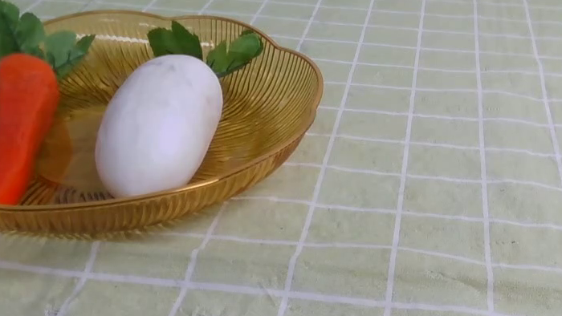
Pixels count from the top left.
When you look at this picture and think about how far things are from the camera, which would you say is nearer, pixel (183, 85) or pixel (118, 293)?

Pixel (118, 293).

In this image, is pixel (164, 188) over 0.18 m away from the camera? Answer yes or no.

Yes.

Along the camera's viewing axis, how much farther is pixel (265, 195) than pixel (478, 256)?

Roughly 0.055 m.

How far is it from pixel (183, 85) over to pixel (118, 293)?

Roughly 0.133 m.

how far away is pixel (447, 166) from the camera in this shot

Roughly 0.435 m.

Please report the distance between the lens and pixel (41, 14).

Roughly 0.663 m.

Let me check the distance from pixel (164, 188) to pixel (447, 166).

Roughly 0.168 m.

